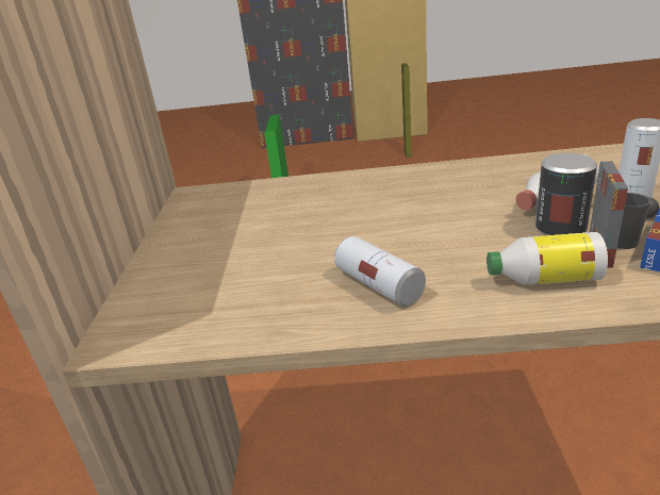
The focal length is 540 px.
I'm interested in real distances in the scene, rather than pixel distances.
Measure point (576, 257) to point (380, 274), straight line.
24.3cm
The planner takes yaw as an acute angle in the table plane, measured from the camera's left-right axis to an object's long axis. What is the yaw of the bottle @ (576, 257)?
1°
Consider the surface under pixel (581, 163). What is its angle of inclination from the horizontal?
1°
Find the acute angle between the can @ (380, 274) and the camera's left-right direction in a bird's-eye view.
53°
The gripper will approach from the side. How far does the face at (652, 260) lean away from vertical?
0°
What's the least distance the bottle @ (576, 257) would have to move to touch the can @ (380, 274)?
8.6cm
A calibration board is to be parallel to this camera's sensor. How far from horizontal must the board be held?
61°
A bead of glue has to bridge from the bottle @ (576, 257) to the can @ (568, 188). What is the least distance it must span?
7.0cm
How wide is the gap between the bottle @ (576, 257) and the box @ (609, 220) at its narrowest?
1.7cm
